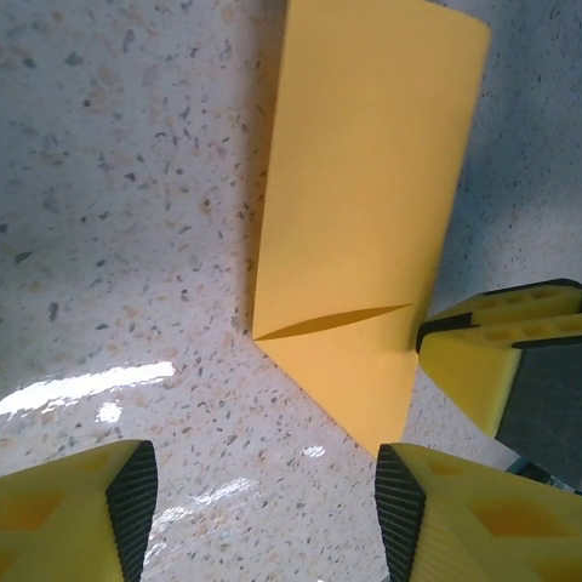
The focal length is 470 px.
| TCP approach offset of the paper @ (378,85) | 4 inches |
| TCP vertical move in camera frame for the paper | up |
